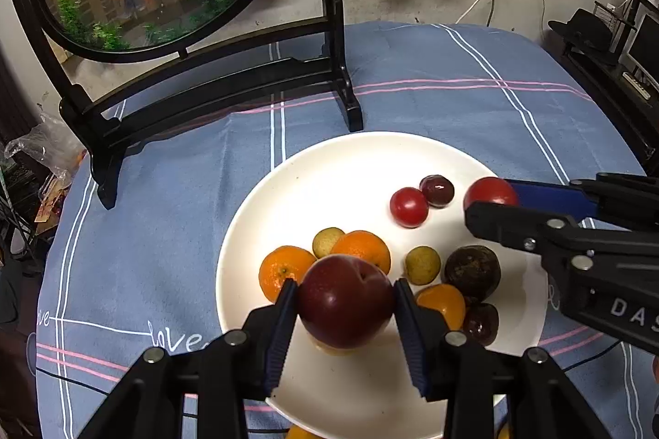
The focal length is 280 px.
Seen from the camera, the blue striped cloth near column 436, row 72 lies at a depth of 34 cm.
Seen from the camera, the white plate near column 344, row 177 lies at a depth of 26 cm.
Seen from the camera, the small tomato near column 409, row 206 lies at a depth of 22 cm.
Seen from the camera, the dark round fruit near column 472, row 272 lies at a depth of 19 cm.
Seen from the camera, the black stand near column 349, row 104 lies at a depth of 30 cm.
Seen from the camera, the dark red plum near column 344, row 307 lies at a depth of 10 cm.
